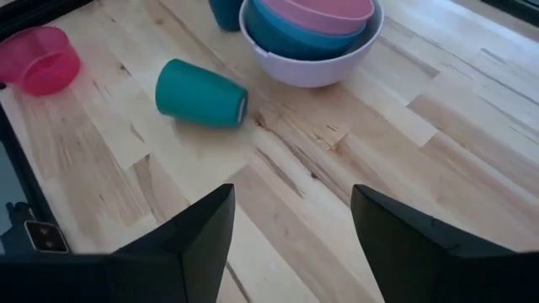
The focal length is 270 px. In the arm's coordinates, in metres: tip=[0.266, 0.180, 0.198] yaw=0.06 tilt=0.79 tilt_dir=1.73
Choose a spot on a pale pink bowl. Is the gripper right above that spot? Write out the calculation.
Pale pink bowl: pixel (304, 74)
Going straight down, the gripper lands at: (298, 248)
Error right in the picture ≈ 0.015 m
Error up in the picture ≈ 0.192 m
Picture right, in the arm's axes = (cos(yaw), sin(yaw)) = (cos(0.06), sin(0.06)) = (0.998, 0.060)
Picture up, in the arm's axes = (-sin(yaw), cos(yaw)) = (-0.060, 0.998)
Move = error right × picture right + error up × picture up = 0.015 × (0.998, 0.060) + 0.192 × (-0.060, 0.998) = (0.003, 0.193) m
Goal = tip + move = (0.266, 0.180) + (0.003, 0.193) = (0.269, 0.373) m
Length of the move = √(0.003² + 0.193²) = 0.193 m
Lined up (within 0.02 m)? 0.193 ≥ 0.02, so no
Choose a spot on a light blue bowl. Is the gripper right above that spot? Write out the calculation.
Light blue bowl: pixel (317, 39)
Going straight down, the gripper lands at: (298, 248)
Error right in the picture ≈ 0.029 m
Error up in the picture ≈ 0.213 m
Picture right, in the arm's axes = (cos(yaw), sin(yaw)) = (cos(0.06), sin(0.06)) = (0.998, 0.060)
Picture up, in the arm's axes = (-sin(yaw), cos(yaw)) = (-0.060, 0.998)
Move = error right × picture right + error up × picture up = 0.029 × (0.998, 0.060) + 0.213 × (-0.060, 0.998) = (0.016, 0.214) m
Goal = tip + move = (0.266, 0.180) + (0.016, 0.214) = (0.282, 0.394) m
Length of the move = √(0.016² + 0.214²) = 0.215 m
Lined up (within 0.02 m)? 0.215 ≥ 0.02, so no
